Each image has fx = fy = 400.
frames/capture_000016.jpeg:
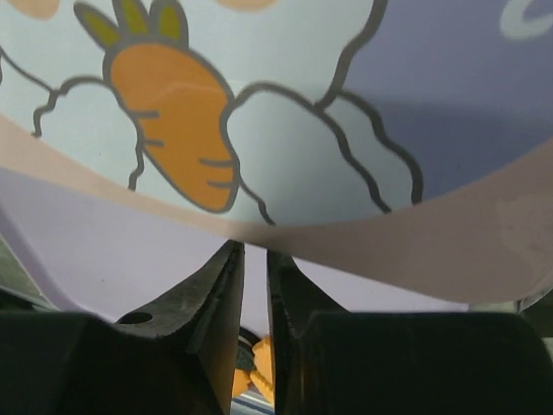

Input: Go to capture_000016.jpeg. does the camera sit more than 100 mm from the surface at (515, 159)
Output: No
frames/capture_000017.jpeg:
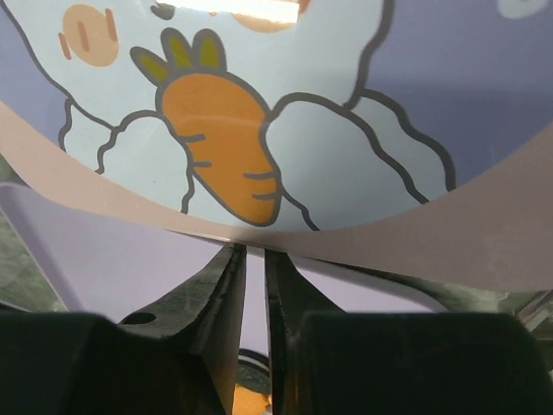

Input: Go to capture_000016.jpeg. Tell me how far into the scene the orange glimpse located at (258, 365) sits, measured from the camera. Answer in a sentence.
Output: Judging by eye, the orange glimpse located at (258, 365) is 267 mm from the camera.
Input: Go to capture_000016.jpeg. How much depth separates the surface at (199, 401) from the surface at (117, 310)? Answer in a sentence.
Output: Measured from the camera, the surface at (117, 310) sits behind the surface at (199, 401) by 272 mm.
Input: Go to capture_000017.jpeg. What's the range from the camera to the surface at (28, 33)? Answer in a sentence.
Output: Looking through the camera, the surface at (28, 33) is about 90 mm away.
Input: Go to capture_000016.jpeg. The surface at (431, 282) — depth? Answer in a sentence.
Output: The surface at (431, 282) sits 101 mm from the camera.
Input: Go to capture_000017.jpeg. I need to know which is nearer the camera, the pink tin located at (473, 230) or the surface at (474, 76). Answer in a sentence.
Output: Comparing the pink tin located at (473, 230) with the surface at (474, 76), the nearer to the camera is the surface at (474, 76).
